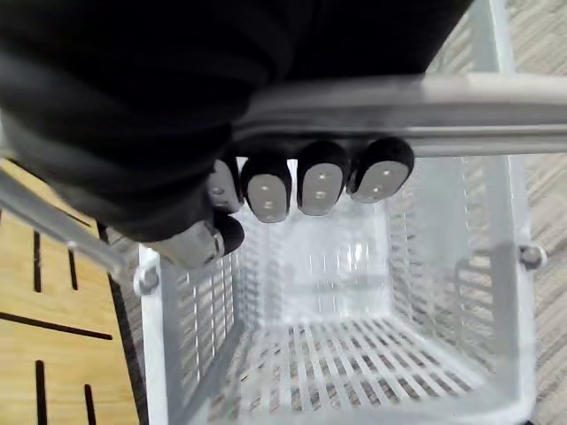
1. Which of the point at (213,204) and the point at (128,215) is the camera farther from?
It's the point at (213,204).
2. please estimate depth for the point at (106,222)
The depth is 6.4 cm.
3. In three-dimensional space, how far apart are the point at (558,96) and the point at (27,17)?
Roughly 11.2 cm in a straight line.
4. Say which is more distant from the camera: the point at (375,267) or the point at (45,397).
It's the point at (45,397).
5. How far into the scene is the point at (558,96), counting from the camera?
About 6.8 cm from the camera.
